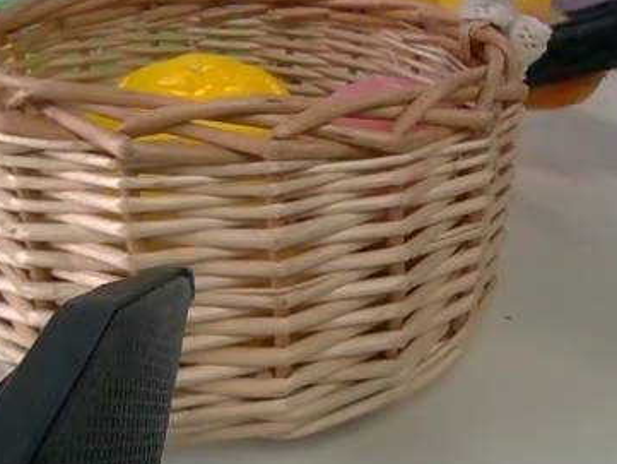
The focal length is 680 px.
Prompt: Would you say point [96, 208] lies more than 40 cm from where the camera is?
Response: no

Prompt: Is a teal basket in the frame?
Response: no

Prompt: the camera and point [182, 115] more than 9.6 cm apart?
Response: yes

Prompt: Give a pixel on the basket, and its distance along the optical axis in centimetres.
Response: [241, 261], 16.1 cm

